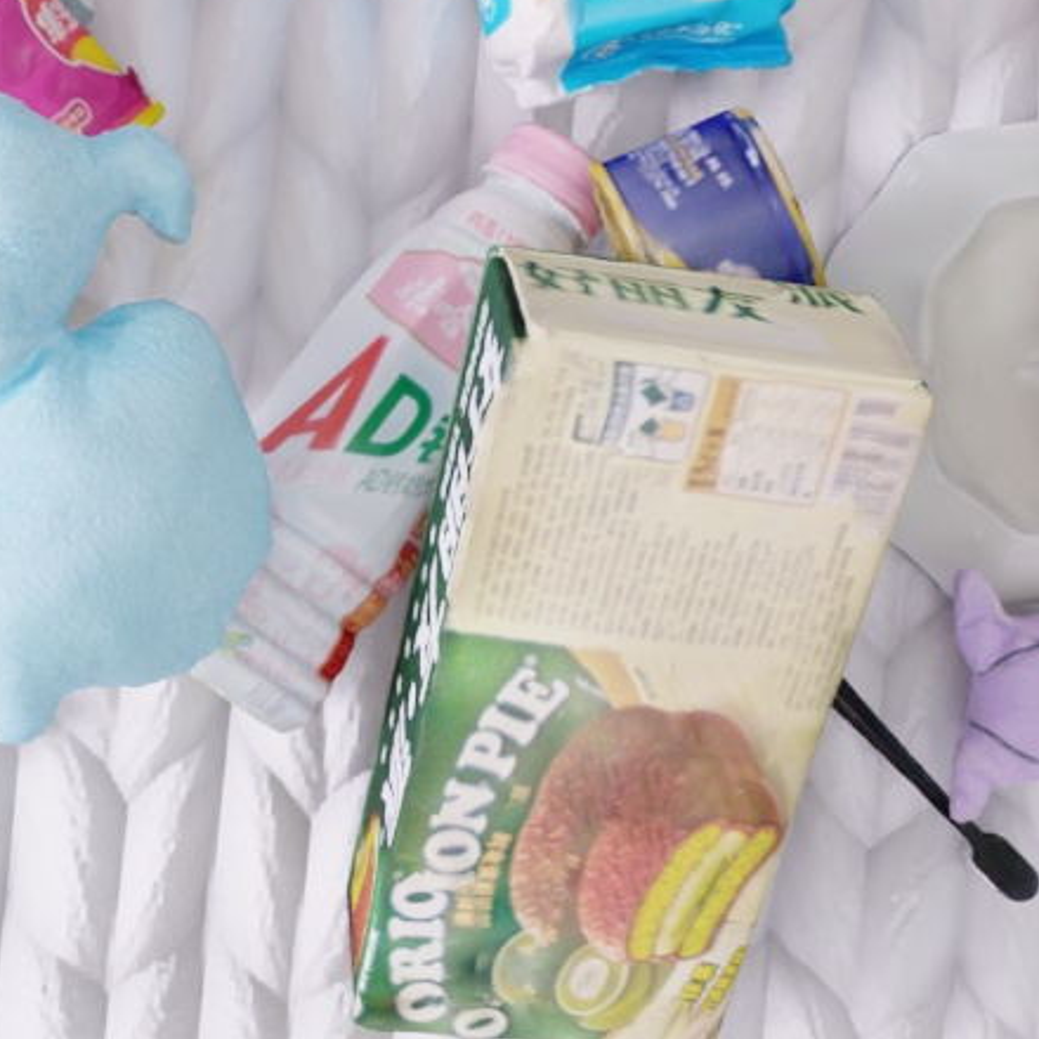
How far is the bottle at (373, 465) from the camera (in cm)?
66.0
